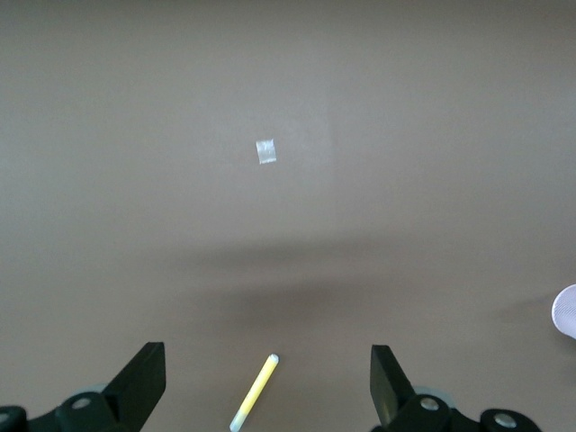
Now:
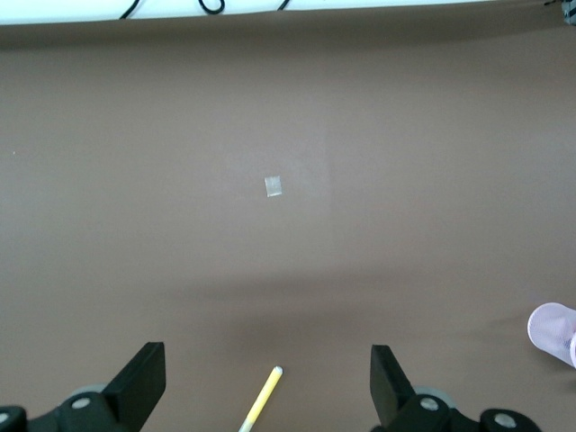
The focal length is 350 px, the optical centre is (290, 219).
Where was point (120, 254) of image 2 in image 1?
[91, 230]
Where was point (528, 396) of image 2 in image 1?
[548, 384]
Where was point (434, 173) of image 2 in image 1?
[453, 135]
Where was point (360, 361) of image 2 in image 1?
[364, 348]
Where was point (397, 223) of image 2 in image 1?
[409, 194]
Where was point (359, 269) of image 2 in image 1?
[365, 247]
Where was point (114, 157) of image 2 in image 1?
[79, 118]
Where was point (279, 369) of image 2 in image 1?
[275, 357]
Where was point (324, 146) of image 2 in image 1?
[326, 103]
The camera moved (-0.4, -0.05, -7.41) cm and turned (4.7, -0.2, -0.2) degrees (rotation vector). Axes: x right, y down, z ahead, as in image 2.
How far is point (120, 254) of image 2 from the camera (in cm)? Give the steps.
In image 1: (91, 230)
Lens distortion: small
Without the rotation = (91, 230) rotated by (-4.7, 0.2, 0.2) degrees = (91, 258)
Shift in x = 91 - 120 = -29 px
Pixels from centre = 91 - 290 = -199 px
Depth = (focal length × move right - pixels from centre × move ahead) / shift = (350 × (-0.4) - (-199) × (-7.41)) / (-29) = (-140 - 1474.59) / (-29) = -1614.59 / (-29) = 55.7 cm
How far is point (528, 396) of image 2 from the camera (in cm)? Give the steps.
In image 1: (548, 384)
Lens distortion: small
Without the rotation = (548, 384) rotated by (-4.7, 0.2, 0.2) degrees = (561, 422)
Shift in x = 561 - 528 = 33 px
Pixels from centre = 561 - 290 = 271 px
Depth = (focal length × move right - pixels from centre × move ahead) / shift = (350 × (-0.4) - 271 × (-7.41)) / 33 = (-140 - (-2008.11)) / 33 = 1868.11 / 33 = 56.6 cm
